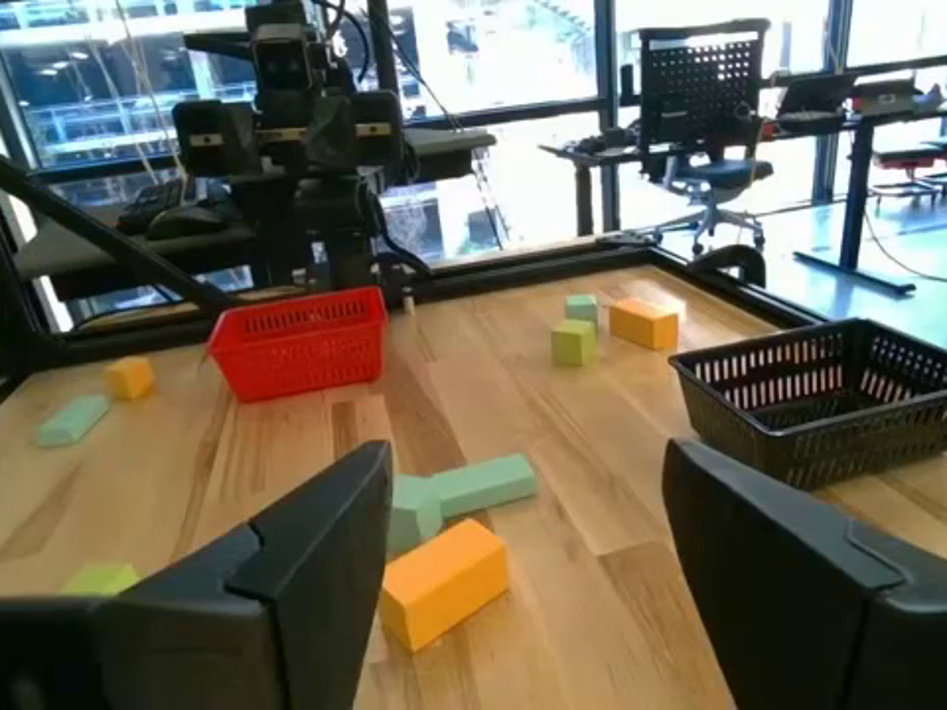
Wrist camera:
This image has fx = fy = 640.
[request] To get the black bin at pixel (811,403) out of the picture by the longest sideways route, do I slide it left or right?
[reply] left
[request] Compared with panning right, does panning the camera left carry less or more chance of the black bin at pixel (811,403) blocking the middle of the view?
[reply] less
